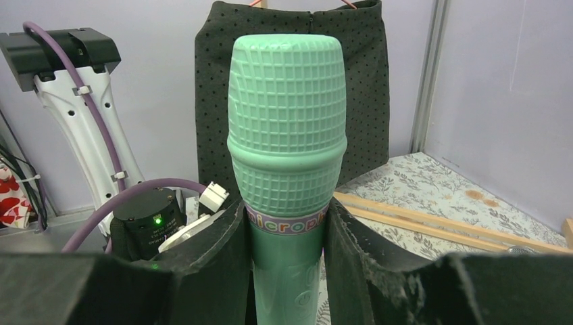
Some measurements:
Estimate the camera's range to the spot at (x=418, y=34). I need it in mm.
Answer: 781
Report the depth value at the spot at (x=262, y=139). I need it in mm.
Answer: 93
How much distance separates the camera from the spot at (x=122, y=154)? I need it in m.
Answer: 0.327
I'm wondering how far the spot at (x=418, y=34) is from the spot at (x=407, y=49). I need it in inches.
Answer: 1.8
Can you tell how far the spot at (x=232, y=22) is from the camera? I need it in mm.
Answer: 448
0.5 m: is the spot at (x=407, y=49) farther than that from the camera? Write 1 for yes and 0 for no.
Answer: 1
